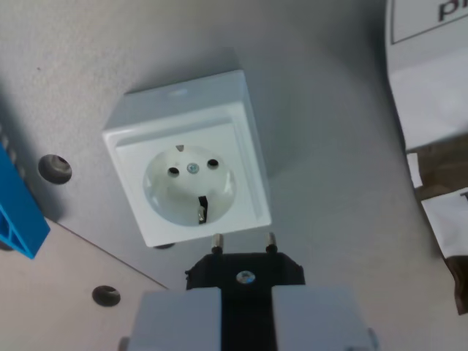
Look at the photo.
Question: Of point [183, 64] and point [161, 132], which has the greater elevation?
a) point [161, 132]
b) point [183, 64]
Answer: a) point [161, 132]

